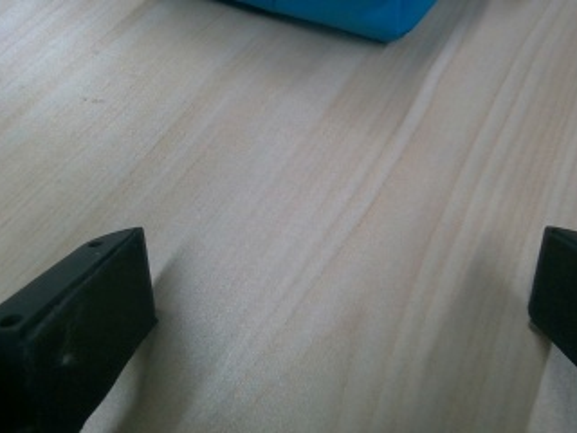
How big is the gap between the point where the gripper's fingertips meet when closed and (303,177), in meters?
0.021

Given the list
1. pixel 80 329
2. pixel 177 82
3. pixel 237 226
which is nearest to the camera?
pixel 80 329

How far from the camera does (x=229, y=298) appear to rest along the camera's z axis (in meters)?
0.099

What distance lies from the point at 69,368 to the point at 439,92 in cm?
12.7

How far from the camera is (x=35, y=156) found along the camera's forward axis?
0.120 metres

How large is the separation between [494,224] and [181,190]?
8.9 centimetres

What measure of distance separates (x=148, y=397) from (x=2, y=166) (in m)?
0.082

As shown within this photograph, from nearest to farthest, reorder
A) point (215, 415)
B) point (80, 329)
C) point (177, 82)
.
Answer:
point (80, 329) → point (215, 415) → point (177, 82)

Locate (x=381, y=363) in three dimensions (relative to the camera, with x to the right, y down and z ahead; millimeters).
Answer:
(22, 35, 91)

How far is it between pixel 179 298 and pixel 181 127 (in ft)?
0.181

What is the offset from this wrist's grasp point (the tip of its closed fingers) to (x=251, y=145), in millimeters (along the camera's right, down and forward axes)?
(-25, -29, 7)

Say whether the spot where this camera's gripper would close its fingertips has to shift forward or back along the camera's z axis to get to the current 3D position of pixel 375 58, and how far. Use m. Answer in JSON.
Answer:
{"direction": "forward", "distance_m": 0.024}

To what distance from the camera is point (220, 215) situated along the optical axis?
11.0 centimetres

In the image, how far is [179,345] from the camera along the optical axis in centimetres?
9.4

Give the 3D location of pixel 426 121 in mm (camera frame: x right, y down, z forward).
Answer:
(44, -30, 124)

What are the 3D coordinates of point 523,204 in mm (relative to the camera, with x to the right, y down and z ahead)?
(68, -3, 110)

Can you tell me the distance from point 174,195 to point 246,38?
6.8 centimetres

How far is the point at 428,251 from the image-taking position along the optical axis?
10.4 centimetres

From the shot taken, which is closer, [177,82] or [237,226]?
[237,226]

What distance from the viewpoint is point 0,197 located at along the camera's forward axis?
11.3 centimetres

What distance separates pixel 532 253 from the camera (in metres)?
0.103

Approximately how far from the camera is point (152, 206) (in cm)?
11.1

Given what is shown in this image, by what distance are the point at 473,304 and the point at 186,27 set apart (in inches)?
5.27

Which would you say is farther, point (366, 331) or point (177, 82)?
point (177, 82)

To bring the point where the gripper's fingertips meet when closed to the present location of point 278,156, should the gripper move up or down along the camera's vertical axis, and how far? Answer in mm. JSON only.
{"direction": "up", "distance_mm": 26}

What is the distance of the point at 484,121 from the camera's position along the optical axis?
12.4cm
